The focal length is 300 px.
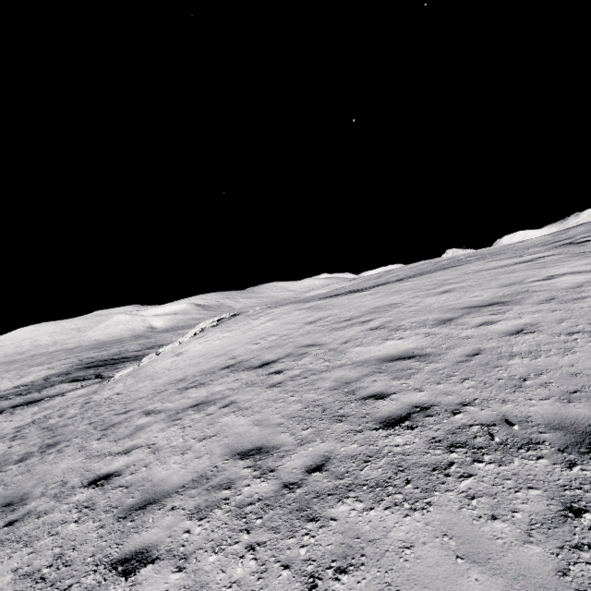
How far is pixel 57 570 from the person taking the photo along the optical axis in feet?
12.0

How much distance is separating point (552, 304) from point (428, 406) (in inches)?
229

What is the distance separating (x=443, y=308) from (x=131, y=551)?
9879 millimetres

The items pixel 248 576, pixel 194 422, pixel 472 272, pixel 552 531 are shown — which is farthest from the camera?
pixel 472 272

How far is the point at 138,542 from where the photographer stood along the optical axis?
12.0ft

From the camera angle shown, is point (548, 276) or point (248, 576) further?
point (548, 276)

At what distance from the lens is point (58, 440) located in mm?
9984

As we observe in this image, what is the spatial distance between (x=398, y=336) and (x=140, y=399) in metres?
9.80

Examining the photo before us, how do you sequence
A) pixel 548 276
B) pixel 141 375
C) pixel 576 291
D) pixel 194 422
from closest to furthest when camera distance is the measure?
pixel 194 422 → pixel 576 291 → pixel 548 276 → pixel 141 375

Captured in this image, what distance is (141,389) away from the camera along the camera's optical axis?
1338cm

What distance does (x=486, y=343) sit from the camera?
645cm

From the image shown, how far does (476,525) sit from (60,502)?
6.83m

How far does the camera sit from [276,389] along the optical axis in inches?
298

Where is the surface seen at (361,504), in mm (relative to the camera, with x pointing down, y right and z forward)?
(2176, 687, 3074)

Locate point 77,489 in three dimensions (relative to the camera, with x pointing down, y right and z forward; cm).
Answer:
(378, -425, 575)

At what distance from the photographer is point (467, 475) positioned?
3.05 m

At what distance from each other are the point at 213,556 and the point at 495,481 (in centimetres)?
293

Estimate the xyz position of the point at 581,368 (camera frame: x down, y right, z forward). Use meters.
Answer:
(1.09, 4.25, 4.39)

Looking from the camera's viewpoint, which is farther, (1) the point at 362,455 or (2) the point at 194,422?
(2) the point at 194,422

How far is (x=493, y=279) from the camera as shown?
12.3m

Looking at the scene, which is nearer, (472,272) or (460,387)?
(460,387)

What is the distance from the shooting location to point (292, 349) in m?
10.7

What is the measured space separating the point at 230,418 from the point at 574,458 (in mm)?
5670
